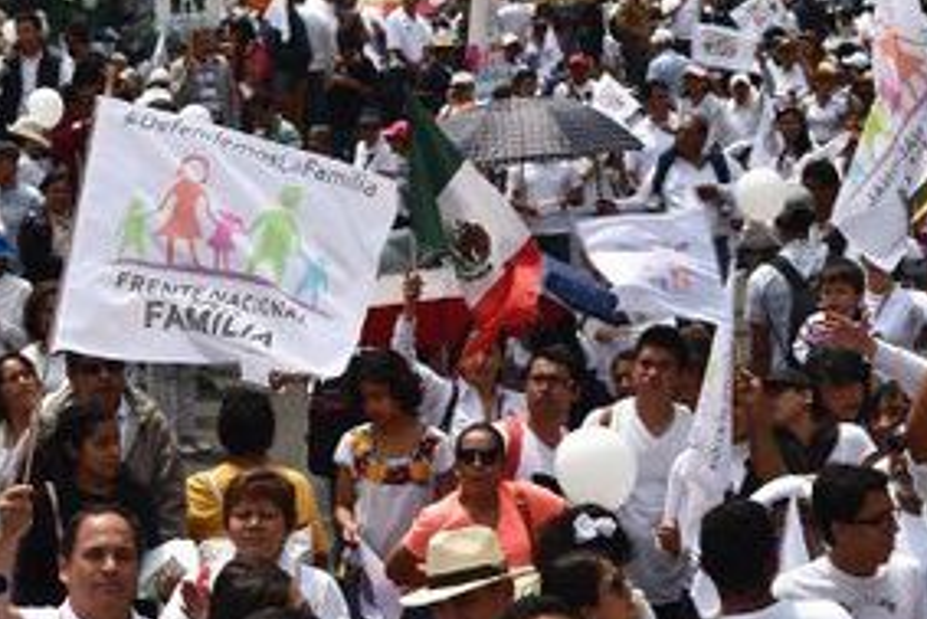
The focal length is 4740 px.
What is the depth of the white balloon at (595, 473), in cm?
1029.7
